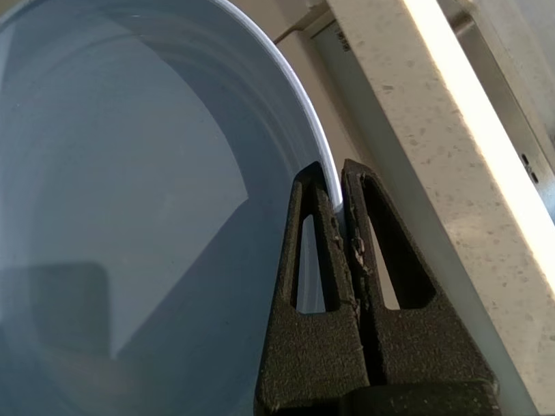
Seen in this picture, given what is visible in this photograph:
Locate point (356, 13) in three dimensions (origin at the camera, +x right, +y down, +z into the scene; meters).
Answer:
(0.047, -0.117, 0.260)

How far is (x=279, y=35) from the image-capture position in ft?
1.02

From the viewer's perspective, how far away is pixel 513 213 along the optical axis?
9.25 inches

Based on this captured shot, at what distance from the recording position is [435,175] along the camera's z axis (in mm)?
252

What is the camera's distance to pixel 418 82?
248 millimetres

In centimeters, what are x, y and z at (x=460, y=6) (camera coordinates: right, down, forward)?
(28.0, -30.9, 65.1)

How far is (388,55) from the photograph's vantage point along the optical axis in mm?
254

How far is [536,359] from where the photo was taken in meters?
0.24

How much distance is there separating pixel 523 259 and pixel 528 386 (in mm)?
78

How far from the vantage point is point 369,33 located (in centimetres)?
25.8

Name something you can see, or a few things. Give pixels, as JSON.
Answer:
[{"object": "light-blue plate", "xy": [93, 209]}]

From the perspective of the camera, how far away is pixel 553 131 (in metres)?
0.71
